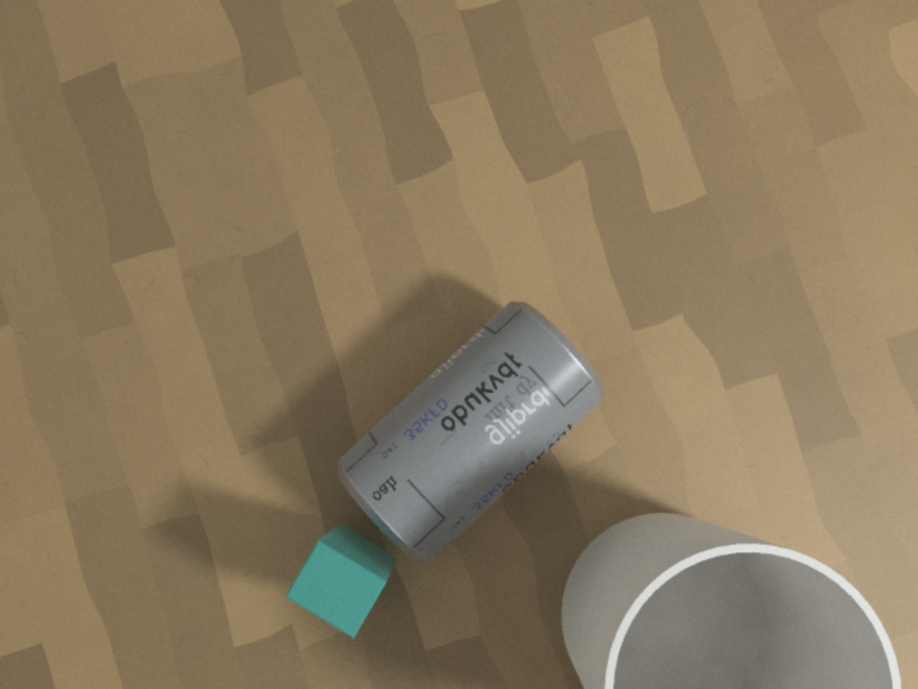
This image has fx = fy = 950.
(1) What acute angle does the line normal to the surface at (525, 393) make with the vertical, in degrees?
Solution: 8 degrees
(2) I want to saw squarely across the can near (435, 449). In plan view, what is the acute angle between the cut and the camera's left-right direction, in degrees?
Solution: 44 degrees
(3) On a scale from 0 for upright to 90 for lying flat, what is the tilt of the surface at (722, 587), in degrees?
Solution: 90 degrees
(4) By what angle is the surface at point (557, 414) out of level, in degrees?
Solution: 42 degrees
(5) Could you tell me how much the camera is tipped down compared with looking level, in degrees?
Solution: 85 degrees
